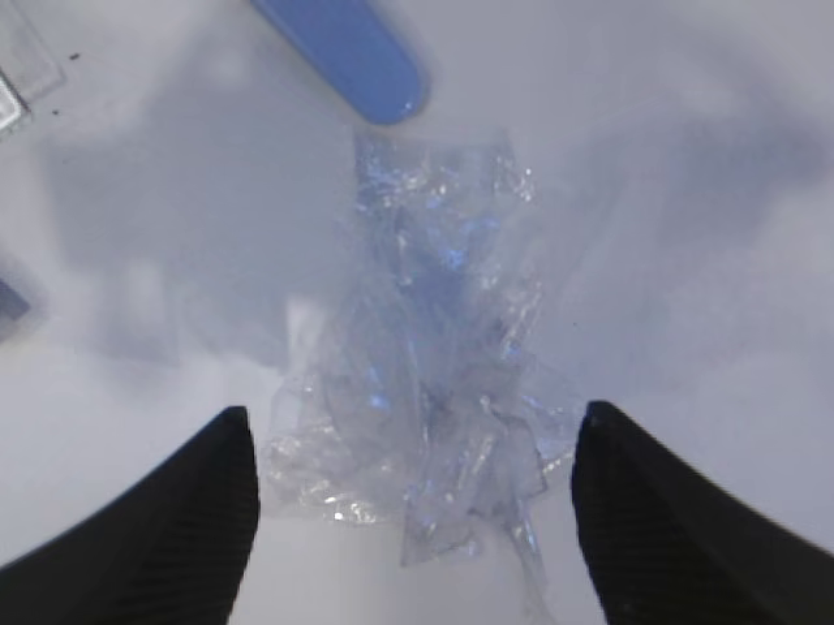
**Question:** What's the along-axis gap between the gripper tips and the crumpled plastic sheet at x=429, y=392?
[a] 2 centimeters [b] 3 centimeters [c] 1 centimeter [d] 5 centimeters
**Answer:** [b] 3 centimeters

